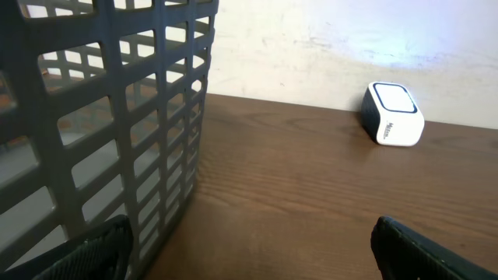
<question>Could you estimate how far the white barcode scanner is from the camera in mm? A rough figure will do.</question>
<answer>454 millimeters</answer>
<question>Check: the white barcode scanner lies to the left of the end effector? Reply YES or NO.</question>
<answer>NO</answer>
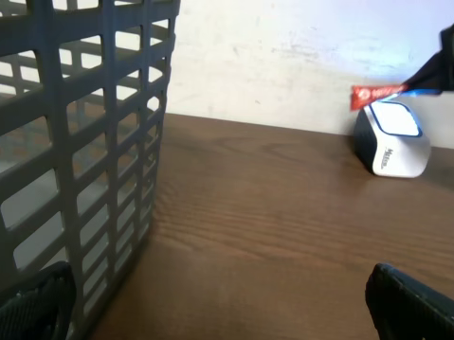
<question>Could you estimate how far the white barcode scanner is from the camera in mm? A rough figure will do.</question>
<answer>454 millimeters</answer>
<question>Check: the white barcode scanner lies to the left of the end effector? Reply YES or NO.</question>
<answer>NO</answer>
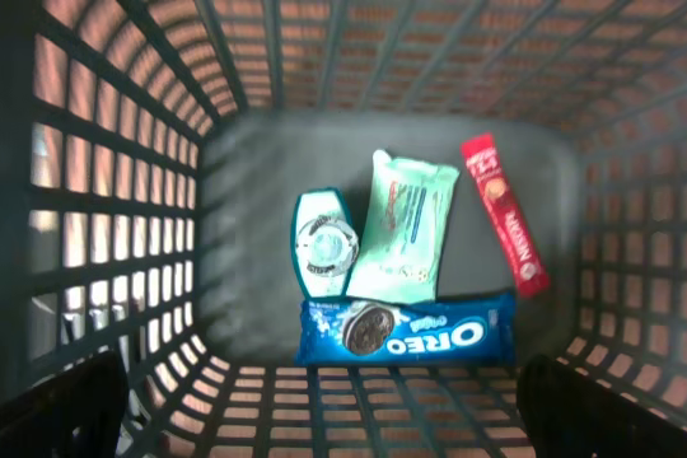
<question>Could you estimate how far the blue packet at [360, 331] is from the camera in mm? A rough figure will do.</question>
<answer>359 millimeters</answer>
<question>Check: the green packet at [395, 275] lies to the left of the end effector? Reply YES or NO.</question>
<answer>NO</answer>
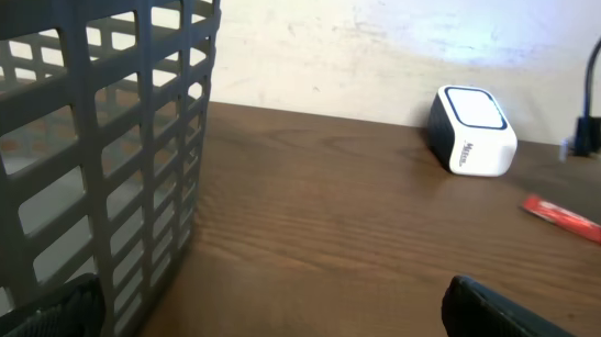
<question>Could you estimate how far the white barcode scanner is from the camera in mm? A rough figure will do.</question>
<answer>453 millimeters</answer>
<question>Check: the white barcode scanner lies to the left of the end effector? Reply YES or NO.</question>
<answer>NO</answer>
